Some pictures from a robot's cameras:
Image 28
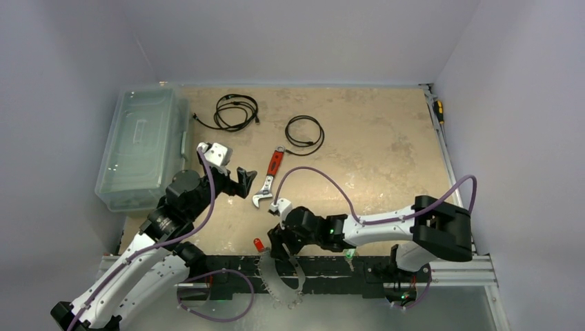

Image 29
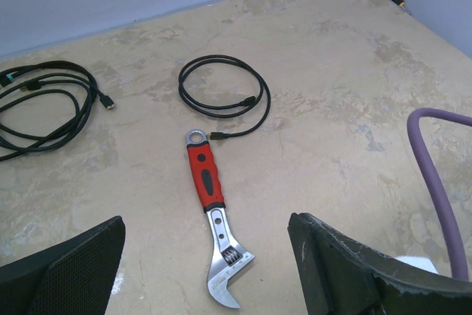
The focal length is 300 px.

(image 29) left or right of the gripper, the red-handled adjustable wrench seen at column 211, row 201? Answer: left
